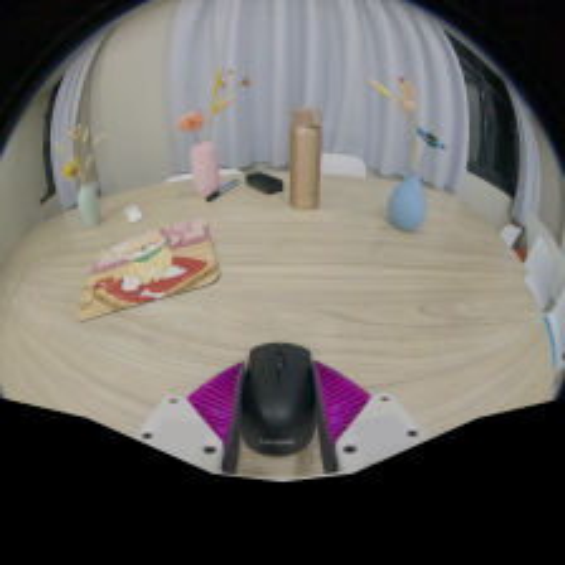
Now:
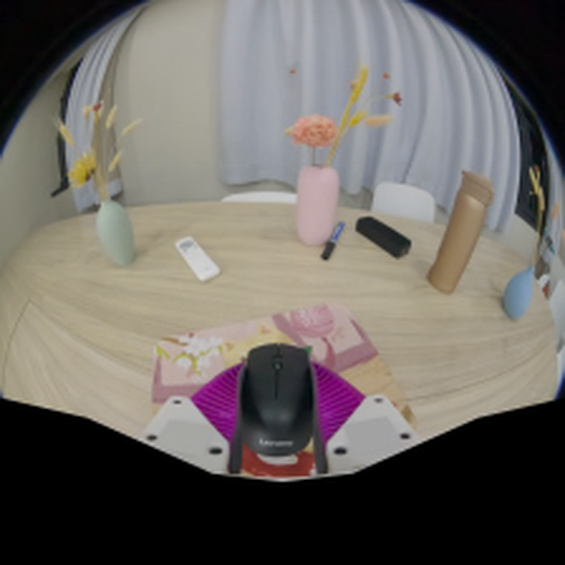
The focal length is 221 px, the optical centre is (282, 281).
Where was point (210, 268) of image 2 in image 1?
[138, 215]
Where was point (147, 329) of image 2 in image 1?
[98, 249]
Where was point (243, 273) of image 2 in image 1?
[155, 215]
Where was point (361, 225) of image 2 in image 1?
[250, 179]
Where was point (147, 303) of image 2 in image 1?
[101, 239]
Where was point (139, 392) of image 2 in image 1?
[85, 275]
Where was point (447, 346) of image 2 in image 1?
[280, 237]
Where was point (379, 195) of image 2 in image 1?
hidden
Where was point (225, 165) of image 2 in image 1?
[176, 157]
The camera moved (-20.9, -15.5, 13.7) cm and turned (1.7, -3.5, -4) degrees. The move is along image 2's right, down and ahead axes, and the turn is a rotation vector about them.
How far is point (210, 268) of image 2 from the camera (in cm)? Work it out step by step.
Same point in image 1: (138, 215)
Lens distortion: too large to triangulate
Estimated depth ≈ 33.8 cm
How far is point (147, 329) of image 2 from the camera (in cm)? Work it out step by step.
Same point in image 1: (98, 249)
Lens distortion: too large to triangulate
Estimated depth ≈ 25.3 cm
